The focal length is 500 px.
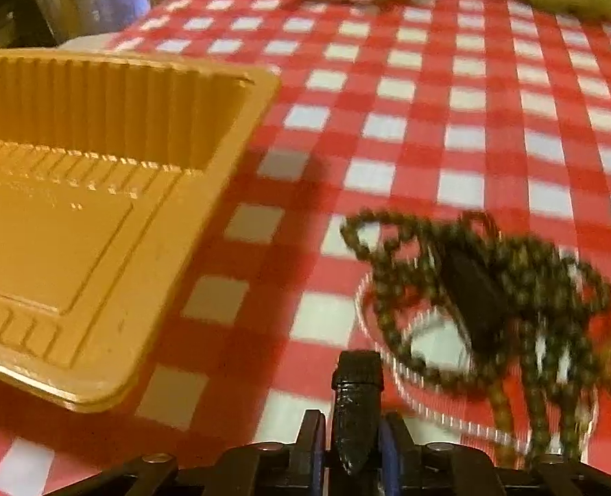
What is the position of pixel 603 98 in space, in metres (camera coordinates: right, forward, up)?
(0.238, 0.358, 0.129)

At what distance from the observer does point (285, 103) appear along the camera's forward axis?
371 millimetres

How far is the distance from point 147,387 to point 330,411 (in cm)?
8.3

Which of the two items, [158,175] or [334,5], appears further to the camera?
[334,5]

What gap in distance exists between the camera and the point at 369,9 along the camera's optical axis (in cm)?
49.5

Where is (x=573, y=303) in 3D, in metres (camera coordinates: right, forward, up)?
(0.115, 0.200, -0.022)

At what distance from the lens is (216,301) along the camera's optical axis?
0.25 m

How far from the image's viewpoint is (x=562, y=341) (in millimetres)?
202

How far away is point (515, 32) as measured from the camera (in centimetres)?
44.8

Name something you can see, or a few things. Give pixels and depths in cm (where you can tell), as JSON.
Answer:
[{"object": "pearl strand", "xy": [543, 284]}, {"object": "black wristwatch", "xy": [355, 417], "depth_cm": 12.0}]

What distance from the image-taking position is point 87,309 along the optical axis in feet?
0.80

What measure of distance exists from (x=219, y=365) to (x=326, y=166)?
0.14 meters

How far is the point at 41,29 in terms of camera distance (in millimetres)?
1893

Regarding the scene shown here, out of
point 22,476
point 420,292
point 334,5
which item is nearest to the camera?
point 22,476

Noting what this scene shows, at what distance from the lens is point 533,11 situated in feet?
1.60

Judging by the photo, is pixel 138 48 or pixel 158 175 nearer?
pixel 158 175

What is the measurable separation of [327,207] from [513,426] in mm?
156

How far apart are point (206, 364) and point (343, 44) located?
0.33 metres
